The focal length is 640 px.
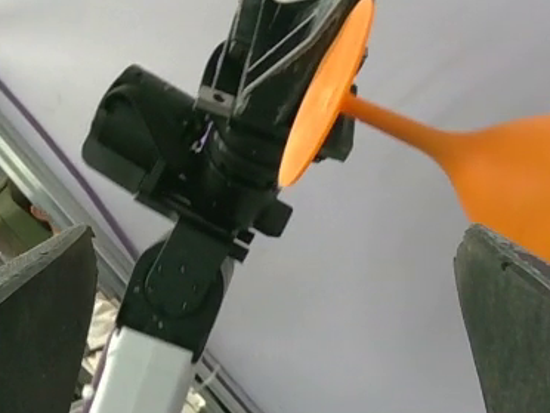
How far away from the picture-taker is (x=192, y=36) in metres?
0.68

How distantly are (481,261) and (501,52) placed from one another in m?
0.52

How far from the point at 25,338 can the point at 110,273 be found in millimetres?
697

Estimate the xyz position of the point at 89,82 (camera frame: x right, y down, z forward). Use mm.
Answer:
(-215, -144, 735)

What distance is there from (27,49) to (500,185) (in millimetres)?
659

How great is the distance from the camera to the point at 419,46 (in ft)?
2.00

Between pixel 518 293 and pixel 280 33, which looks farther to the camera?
pixel 280 33

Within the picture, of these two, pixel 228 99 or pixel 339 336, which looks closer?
pixel 228 99

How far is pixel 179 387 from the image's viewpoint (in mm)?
405

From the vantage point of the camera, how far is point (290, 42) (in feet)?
0.95

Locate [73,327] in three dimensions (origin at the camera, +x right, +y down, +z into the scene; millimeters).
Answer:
(-41, 25, 133)

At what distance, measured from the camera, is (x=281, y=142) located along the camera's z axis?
0.31 m

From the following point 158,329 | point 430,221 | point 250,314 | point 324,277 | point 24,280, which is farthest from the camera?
point 250,314

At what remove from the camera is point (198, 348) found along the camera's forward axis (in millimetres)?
404

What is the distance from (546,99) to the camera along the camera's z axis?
593mm

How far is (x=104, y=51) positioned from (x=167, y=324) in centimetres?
42.2

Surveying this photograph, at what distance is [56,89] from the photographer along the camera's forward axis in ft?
2.46

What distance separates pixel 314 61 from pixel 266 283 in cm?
51.0

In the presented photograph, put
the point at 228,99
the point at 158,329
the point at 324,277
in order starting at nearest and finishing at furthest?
the point at 228,99
the point at 158,329
the point at 324,277

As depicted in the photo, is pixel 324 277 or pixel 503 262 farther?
pixel 324 277

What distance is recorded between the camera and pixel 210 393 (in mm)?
808

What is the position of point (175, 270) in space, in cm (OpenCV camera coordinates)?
(-6.1, 3.8, 39.5)

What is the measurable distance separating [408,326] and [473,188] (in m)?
0.51
